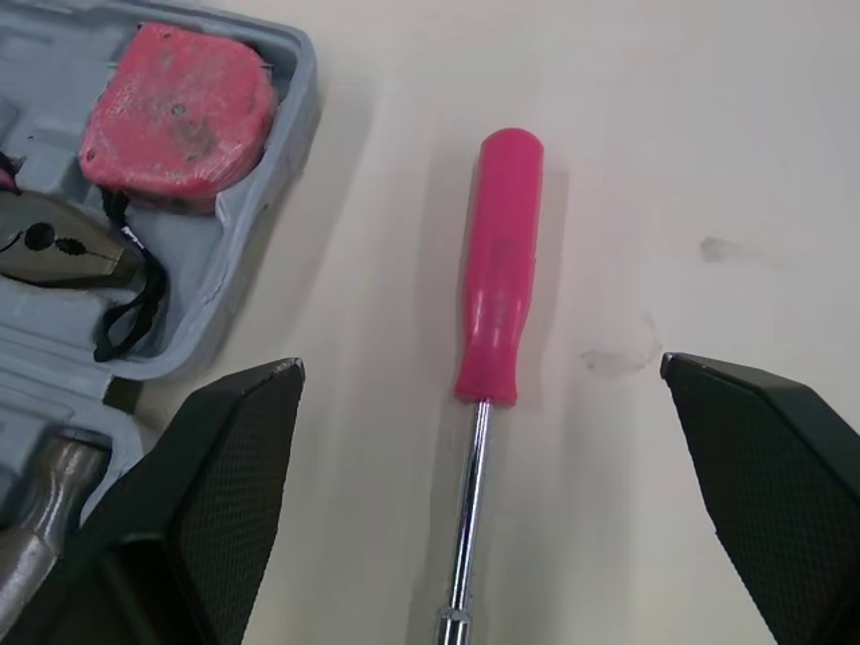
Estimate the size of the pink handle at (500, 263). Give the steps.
Real size ≈ 8.0 cm
Endpoints: (485, 398), (515, 130)
Size in pixels = sqrt((515 - 485)^2 + (398 - 130)^2) = 270 px
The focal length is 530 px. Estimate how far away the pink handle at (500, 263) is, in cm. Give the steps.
Distance = focal length * real size / size in pixels = 530 * 8.0 / 270 = 15.7 cm
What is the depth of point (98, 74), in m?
0.180
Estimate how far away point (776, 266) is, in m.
0.156
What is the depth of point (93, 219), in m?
0.162
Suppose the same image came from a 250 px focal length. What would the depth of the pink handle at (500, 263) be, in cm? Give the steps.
Distance = focal length * real size / size in pixels = 250 * 8.0 / 270 = 7.4 cm
